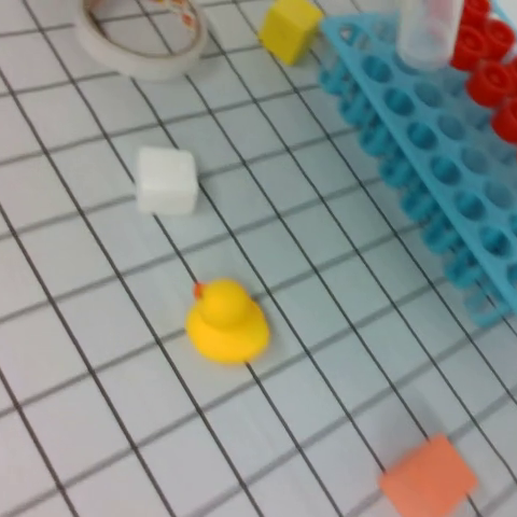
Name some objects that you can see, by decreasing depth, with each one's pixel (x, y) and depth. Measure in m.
1. red cap tube: [501, 38], 0.556 m
2. red cap tube: [471, 47], 0.527 m
3. yellow cube: [288, 30], 0.510 m
4. red cap tube: [489, 84], 0.505 m
5. white ring: [129, 63], 0.452 m
6. white cube: [167, 181], 0.403 m
7. yellow rubber duck: [224, 324], 0.369 m
8. orange block: [432, 479], 0.367 m

